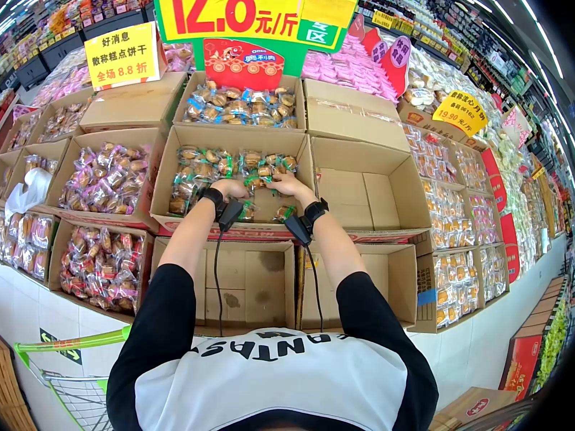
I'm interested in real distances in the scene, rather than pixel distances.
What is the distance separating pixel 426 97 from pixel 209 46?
0.861 m

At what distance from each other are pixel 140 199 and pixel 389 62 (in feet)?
3.688

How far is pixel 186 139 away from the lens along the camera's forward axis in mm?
585

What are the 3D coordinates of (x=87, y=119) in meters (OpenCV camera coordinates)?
(-0.699, -0.337, 0.482)

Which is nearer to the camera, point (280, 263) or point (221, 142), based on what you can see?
point (221, 142)

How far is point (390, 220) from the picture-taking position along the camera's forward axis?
0.732m

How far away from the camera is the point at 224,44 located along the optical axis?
20.54 inches

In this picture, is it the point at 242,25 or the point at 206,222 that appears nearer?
the point at 206,222

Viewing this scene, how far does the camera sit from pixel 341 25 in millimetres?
466

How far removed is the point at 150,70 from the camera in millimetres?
513

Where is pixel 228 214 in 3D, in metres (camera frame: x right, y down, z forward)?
(-0.121, -0.001, 0.445)

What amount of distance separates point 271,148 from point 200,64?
0.399m

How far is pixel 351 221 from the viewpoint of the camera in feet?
2.341

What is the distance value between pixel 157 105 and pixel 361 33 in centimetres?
123.3

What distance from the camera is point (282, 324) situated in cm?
64.2

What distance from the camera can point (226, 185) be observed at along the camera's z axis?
483mm

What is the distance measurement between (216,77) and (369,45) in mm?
887

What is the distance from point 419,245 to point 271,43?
870mm

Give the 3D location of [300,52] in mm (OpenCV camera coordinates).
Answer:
(58, -531, 580)

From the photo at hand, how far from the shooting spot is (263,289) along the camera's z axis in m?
0.661
